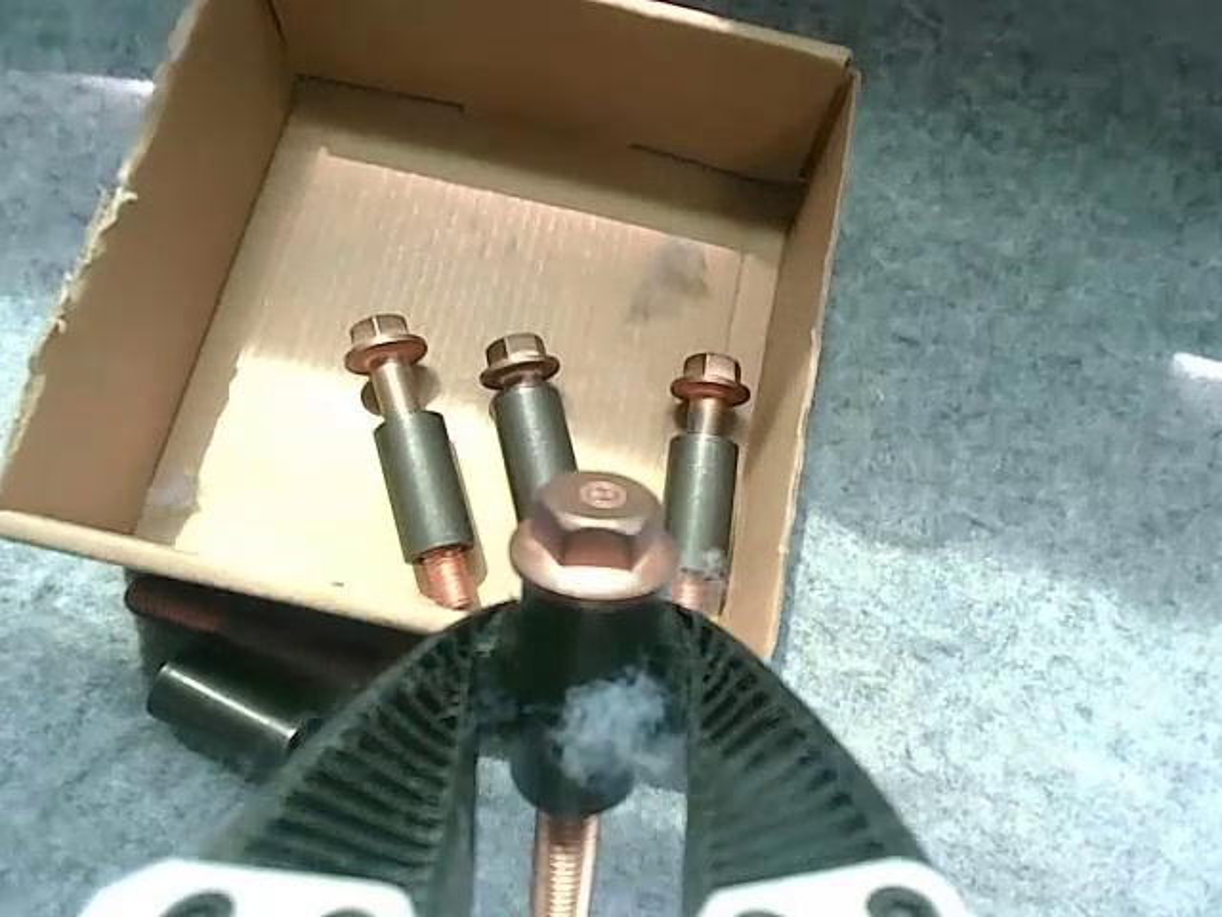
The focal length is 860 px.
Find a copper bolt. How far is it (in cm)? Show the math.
Location: (711, 386)
Opposite edges: (687, 430), (730, 357)
Size in pixels = sqrt((730 - 687)^2 + (430 - 357)^2) = 85 px
Actual size: about 2.1 cm
Distance from the camera = focal length * actual size / size in pixels = 860 * 2.1 / 85 = 21.2 cm
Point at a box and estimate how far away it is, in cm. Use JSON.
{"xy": [608, 176], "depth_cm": 24.9}
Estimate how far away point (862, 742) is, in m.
0.215
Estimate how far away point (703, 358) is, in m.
0.219
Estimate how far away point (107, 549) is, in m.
0.165
